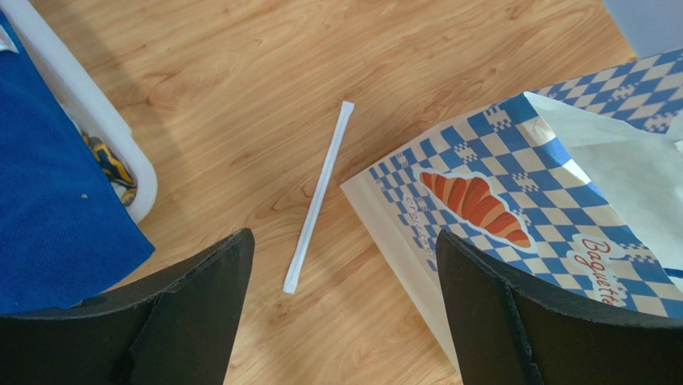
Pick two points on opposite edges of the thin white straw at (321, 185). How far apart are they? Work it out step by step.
Actual size ~ 24.2 cm
Opposite edges: (287, 293), (348, 102)
Size in the image = sqrt((348 - 287)**2 + (293 - 102)**2) = 201 px
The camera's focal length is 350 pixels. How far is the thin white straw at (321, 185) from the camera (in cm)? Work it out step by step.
Distance = focal length * actual size / size in the image = 350 * 24.2 / 201 = 42.1 cm
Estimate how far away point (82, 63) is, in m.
0.37
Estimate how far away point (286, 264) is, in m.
0.40
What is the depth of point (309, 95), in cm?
42.7
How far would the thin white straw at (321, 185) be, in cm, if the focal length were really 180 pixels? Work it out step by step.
Distance = focal length * actual size / size in the image = 180 * 24.2 / 201 = 21.7 cm
